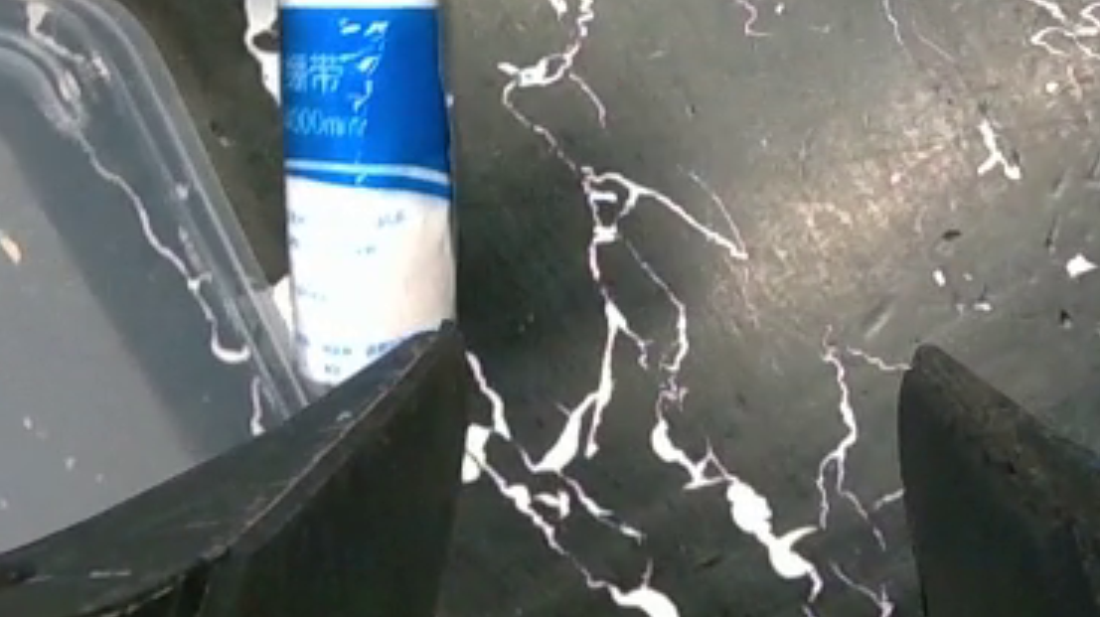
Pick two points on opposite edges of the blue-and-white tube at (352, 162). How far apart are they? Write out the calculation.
Actual span ~ 3.1 cm
Opposite edges: (288, 165), (448, 158)
Span in pixels = sqrt((448 - 288)**2 + (165 - 158)**2) = 160 px
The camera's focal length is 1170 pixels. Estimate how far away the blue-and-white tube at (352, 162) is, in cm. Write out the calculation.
Distance from the camera = focal length * actual span / span in pixels = 1170 * 3.1 / 160 = 22.7 cm
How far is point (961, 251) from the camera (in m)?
0.273
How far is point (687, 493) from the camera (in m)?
0.274
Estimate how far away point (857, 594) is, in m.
0.283
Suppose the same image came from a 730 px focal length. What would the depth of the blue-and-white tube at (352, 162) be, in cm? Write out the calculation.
Distance from the camera = focal length * actual span / span in pixels = 730 * 3.1 / 160 = 14.1 cm
